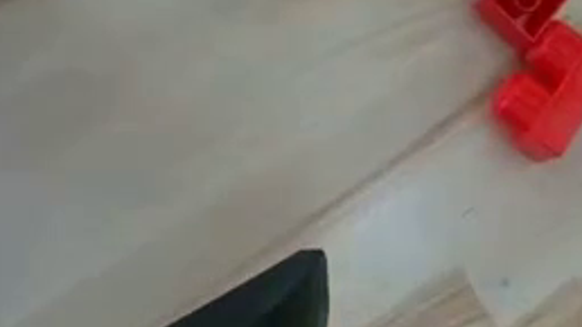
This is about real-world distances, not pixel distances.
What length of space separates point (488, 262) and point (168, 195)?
0.149 meters

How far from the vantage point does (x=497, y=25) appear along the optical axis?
33.8 centimetres

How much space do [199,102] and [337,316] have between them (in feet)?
0.369

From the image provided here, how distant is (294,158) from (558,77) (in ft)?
0.419

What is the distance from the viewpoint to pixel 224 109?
0.334 metres

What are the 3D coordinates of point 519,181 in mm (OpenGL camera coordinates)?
(112, -9, -347)

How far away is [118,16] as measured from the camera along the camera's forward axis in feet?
1.083

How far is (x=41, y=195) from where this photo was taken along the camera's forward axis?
12.85 inches

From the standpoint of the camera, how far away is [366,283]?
0.339 meters

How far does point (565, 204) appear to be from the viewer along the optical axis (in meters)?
0.350

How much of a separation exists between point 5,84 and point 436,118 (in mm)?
181

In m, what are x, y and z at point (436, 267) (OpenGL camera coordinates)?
(0.069, -0.049, -0.342)

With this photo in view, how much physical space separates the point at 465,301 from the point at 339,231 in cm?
7.0

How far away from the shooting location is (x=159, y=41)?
0.331 metres

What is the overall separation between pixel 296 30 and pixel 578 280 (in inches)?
7.29

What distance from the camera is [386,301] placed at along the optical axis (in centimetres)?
33.9

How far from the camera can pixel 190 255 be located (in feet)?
1.087

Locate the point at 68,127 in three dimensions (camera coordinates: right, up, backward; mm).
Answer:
(-87, 15, -328)
